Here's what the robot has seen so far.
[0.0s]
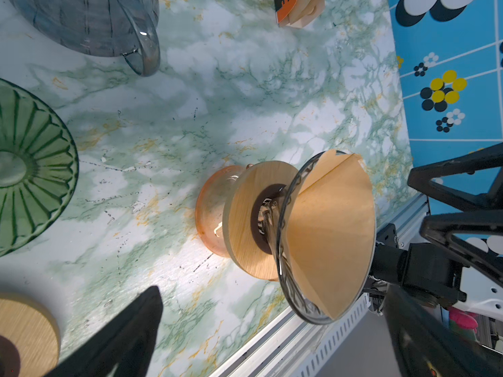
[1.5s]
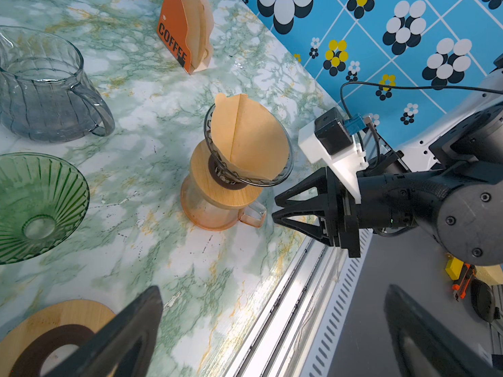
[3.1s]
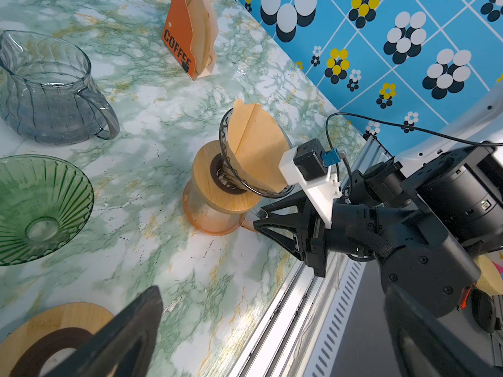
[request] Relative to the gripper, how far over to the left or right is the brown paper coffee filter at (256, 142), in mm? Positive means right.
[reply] -15
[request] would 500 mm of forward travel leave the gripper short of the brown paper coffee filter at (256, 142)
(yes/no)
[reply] no
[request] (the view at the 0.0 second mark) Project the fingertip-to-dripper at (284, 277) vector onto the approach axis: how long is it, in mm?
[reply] 27
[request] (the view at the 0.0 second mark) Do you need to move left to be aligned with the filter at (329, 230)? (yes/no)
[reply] no
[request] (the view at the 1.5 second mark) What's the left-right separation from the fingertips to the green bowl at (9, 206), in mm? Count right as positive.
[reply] -267
